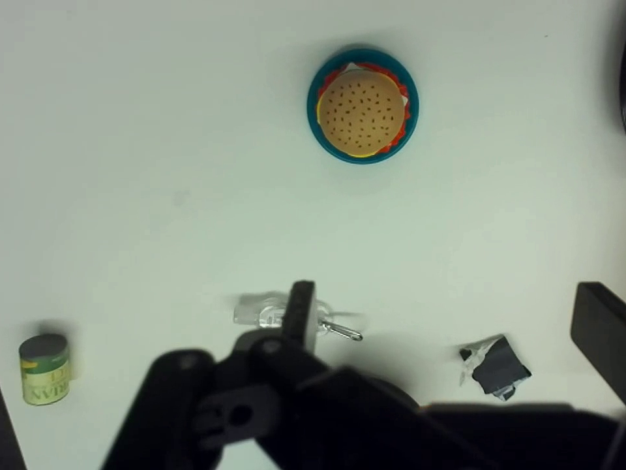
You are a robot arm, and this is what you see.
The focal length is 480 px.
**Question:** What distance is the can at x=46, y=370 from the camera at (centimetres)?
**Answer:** 49.8cm.

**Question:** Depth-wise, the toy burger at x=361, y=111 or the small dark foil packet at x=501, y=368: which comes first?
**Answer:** The toy burger.

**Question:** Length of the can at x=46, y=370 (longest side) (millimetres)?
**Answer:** 75mm.

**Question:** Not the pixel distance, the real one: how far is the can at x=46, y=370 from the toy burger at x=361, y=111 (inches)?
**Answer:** 16.6in.

